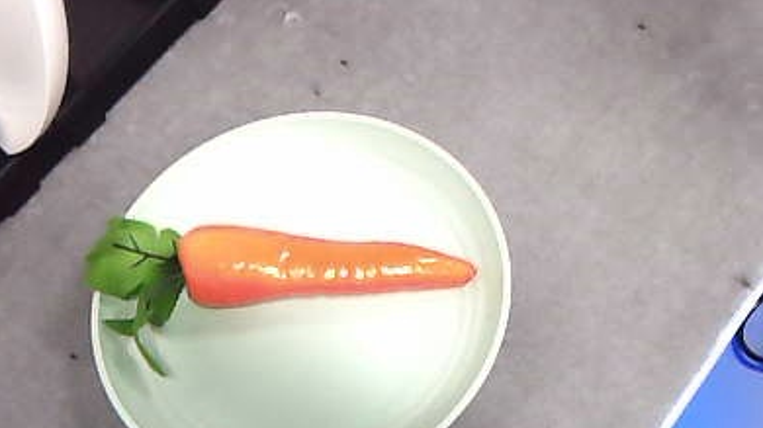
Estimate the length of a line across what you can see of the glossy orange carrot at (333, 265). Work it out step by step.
Real size ≈ 13.9 cm
Edges: (180, 265), (474, 265)
Size in the image = 474 - 180 = 294 px
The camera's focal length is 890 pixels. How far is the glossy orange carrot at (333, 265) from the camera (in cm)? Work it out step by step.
Distance = focal length * real size / size in the image = 890 * 13.9 / 294 = 42.1 cm
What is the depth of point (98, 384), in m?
0.44
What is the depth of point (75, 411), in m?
0.43
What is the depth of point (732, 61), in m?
0.48
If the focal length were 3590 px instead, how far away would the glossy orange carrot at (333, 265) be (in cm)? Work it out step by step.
Distance = focal length * real size / size in the image = 3590 * 13.9 / 294 = 169.7 cm
